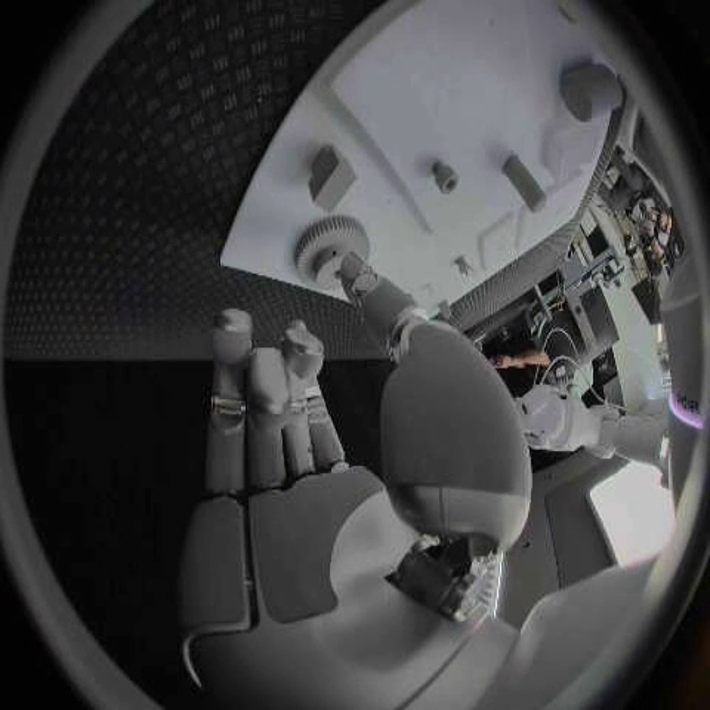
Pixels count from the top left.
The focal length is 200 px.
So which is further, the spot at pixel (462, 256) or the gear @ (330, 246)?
The spot at pixel (462, 256), I'd say.
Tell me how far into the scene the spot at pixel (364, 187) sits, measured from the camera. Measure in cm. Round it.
Its depth is about 11 cm.
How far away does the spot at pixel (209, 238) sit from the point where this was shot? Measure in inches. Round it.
4 in from the camera.
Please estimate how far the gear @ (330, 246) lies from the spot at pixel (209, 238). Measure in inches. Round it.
3 in
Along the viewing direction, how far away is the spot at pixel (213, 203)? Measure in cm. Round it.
It's about 9 cm away.
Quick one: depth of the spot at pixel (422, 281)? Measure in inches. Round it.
It's roughly 10 in from the lens.
